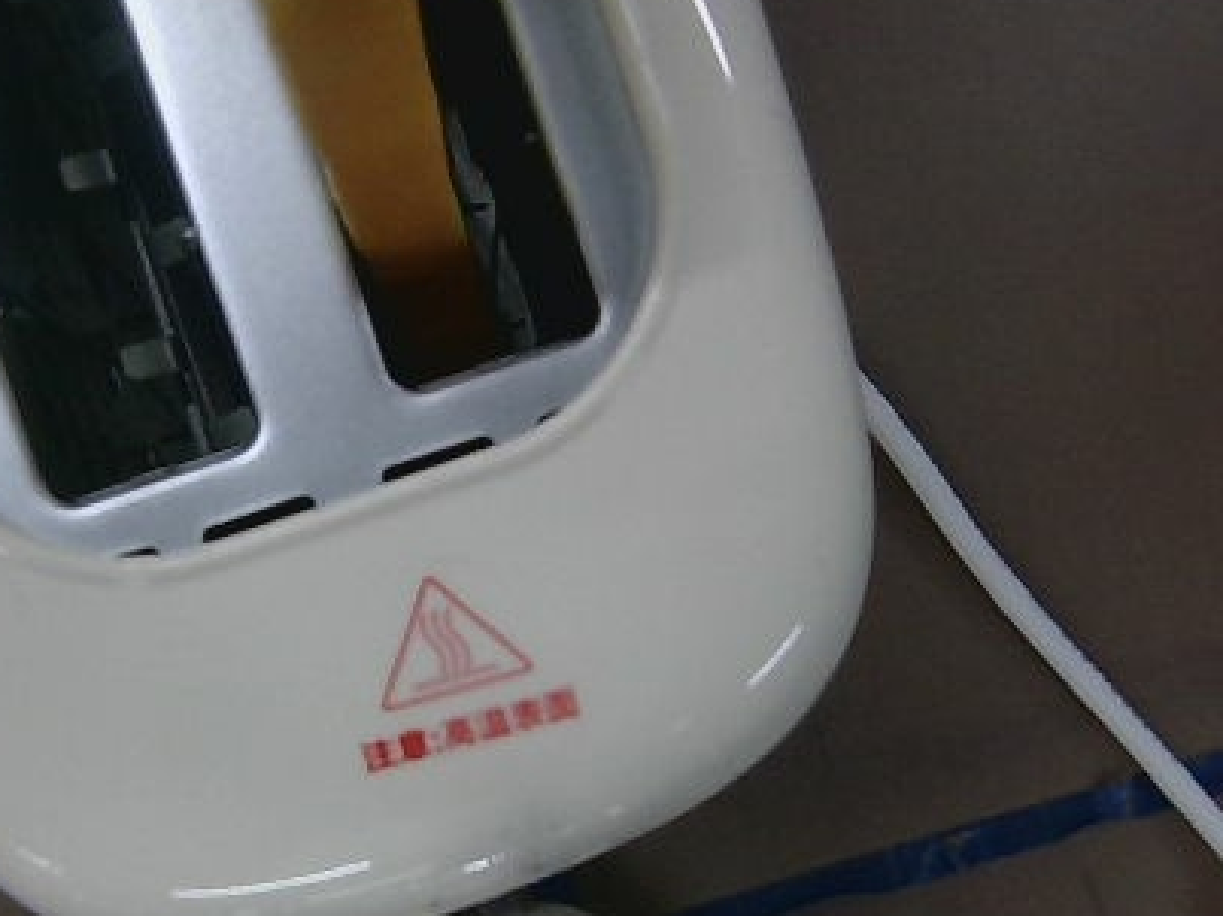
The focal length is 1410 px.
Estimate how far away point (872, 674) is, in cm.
31.9
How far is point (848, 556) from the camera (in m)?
0.164
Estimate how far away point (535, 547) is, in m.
0.159
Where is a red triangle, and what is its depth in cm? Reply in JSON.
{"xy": [456, 650], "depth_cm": 15.9}
